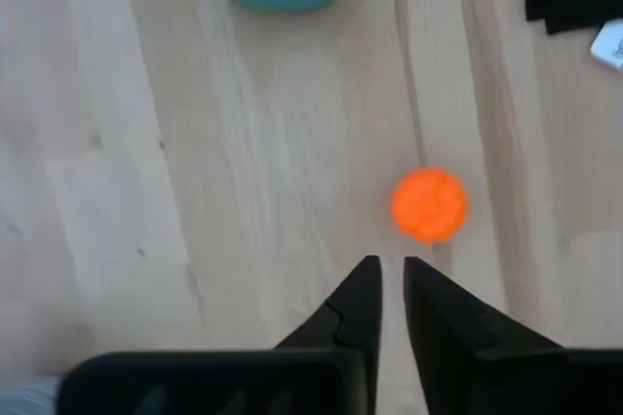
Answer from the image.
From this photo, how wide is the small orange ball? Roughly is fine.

2 inches

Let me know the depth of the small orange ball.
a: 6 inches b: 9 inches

b

